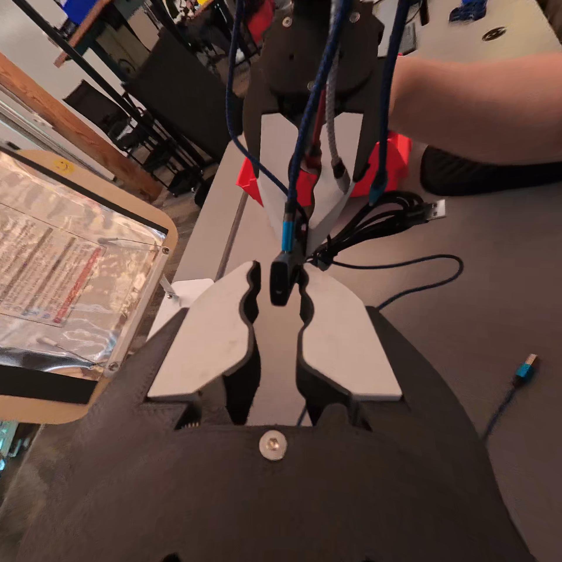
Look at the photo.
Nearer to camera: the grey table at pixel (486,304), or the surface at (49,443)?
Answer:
the grey table at pixel (486,304)
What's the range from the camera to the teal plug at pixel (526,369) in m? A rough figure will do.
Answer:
0.22 metres
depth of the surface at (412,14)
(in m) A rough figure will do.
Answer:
0.67 metres
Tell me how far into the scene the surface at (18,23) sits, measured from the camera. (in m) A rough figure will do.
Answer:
3.32 metres
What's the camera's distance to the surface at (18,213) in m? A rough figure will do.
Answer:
0.31 metres
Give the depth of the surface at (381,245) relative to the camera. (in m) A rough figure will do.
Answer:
0.37 metres
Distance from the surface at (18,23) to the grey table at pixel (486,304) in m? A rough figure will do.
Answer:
6.18 metres
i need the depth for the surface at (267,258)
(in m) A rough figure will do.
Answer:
0.48 metres
